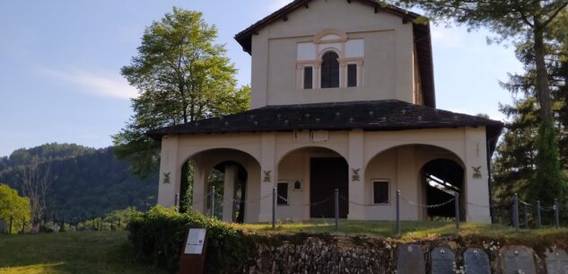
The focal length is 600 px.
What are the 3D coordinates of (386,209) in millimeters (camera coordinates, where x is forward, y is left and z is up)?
(23281, -3944, -2803)

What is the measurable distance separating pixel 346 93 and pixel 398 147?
125 inches

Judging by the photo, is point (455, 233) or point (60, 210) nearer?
point (455, 233)

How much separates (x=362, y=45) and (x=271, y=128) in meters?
5.93

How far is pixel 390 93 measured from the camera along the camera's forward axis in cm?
2455

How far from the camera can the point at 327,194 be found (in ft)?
80.1

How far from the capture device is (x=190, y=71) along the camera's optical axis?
32875 millimetres

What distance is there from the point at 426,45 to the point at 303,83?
602cm

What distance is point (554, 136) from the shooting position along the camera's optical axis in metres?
22.8

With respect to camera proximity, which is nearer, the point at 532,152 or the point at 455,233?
the point at 455,233

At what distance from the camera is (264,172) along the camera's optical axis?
22.9 m

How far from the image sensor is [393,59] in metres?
24.9

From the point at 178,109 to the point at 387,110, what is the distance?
13.4 meters

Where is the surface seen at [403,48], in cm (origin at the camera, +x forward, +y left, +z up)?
(2484, -491, 366)

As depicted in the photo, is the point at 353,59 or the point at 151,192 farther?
the point at 151,192

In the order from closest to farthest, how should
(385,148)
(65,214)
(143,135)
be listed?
(385,148), (143,135), (65,214)

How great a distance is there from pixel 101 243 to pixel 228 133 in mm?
7516

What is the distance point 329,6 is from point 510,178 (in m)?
17.9

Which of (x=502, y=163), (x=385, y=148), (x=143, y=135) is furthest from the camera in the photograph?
(x=502, y=163)

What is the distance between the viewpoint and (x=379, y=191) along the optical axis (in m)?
23.9

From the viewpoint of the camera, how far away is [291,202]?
80.4 ft

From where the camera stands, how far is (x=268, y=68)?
26.3 meters

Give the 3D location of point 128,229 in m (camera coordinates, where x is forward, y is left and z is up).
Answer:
(16.61, 4.27, -2.54)
